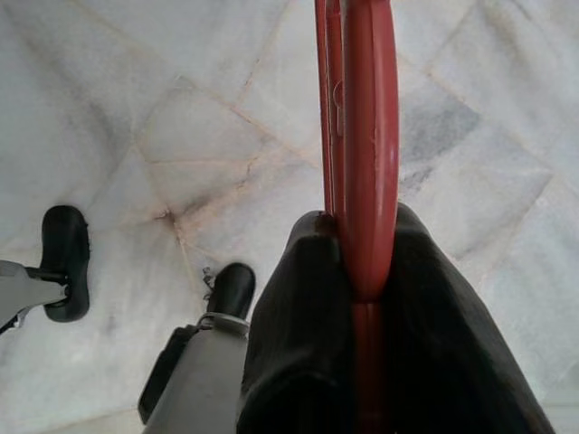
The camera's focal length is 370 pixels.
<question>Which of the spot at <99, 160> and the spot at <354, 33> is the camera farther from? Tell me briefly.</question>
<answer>The spot at <99, 160> lies farther out.</answer>
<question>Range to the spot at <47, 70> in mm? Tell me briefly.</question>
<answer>Approximately 602 millimetres.</answer>
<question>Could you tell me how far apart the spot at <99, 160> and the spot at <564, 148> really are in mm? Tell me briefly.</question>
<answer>Roughly 863 millimetres in a straight line.</answer>
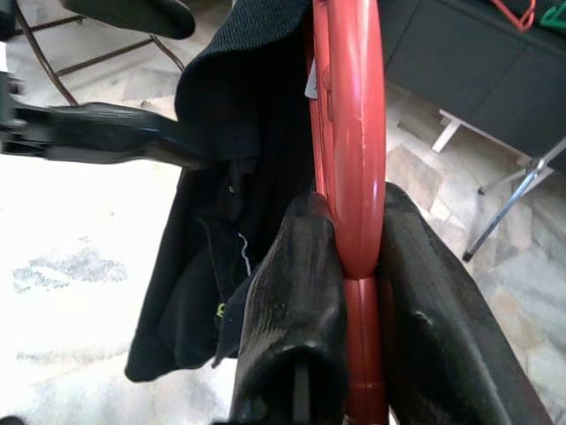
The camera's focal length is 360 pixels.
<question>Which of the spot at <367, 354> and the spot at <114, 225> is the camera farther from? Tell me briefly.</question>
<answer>The spot at <114, 225> lies farther out.</answer>
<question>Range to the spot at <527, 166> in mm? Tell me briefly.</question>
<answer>Approximately 1122 millimetres.</answer>
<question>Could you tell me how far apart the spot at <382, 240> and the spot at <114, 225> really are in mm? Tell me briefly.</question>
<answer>Roughly 1058 millimetres in a straight line.</answer>
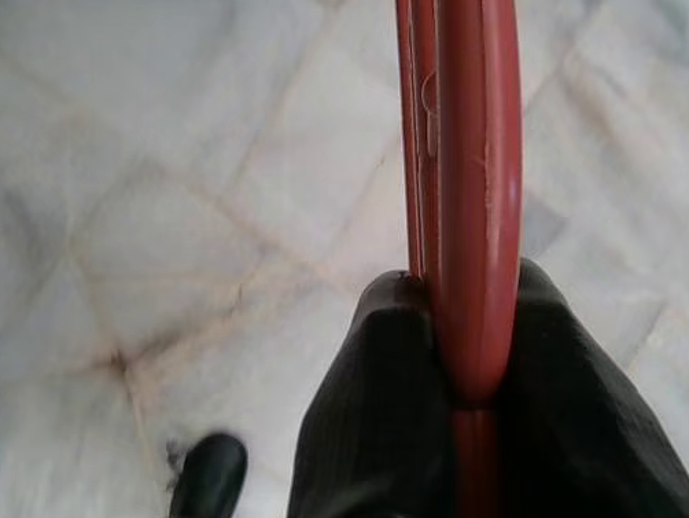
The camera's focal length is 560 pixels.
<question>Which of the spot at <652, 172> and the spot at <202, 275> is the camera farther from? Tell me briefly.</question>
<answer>The spot at <652, 172> lies farther out.</answer>
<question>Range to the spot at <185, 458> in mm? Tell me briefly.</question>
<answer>Approximately 628 millimetres.</answer>
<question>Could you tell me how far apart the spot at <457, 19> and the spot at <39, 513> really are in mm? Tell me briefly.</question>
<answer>Roughly 706 millimetres in a straight line.</answer>
